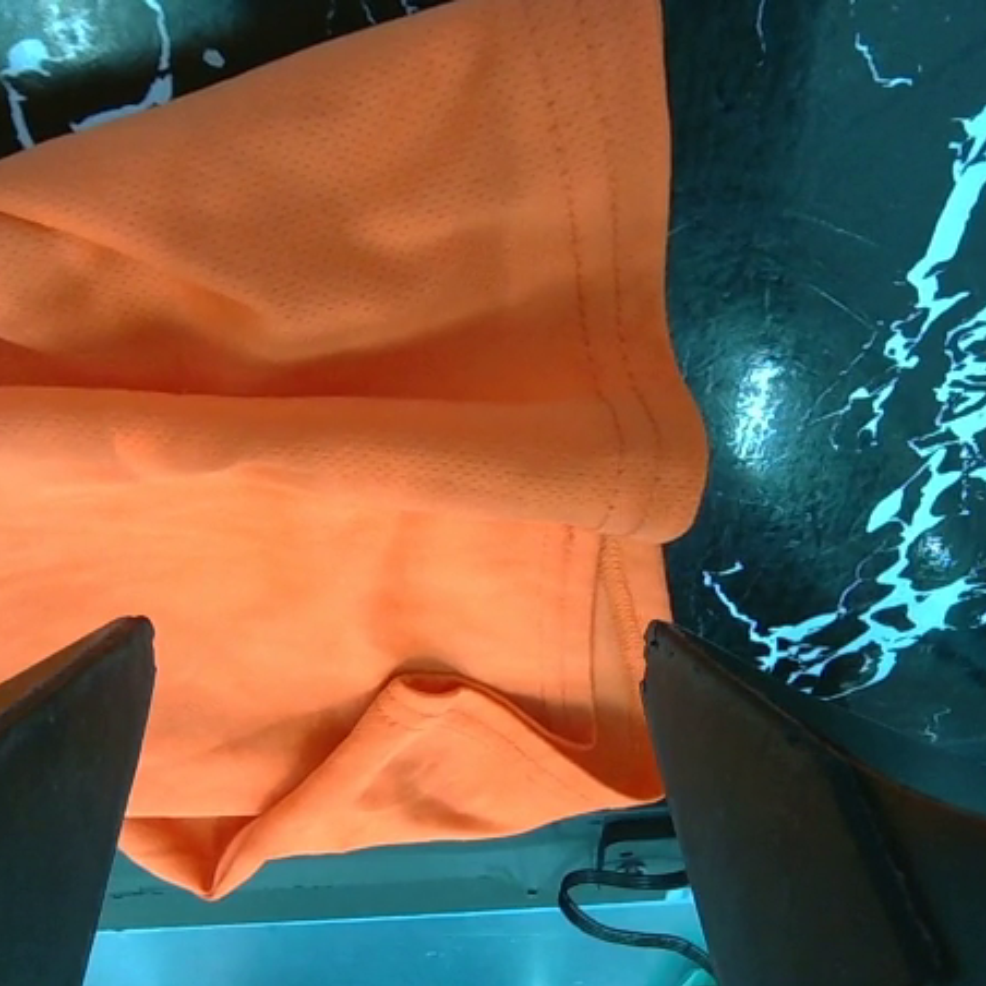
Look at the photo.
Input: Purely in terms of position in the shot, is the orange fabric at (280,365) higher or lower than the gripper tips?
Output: higher
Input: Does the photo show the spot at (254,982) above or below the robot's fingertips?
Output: below
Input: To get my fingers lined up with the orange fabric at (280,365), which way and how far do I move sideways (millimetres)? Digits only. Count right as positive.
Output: -20
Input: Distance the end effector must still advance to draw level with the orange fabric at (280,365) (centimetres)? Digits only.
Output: 4
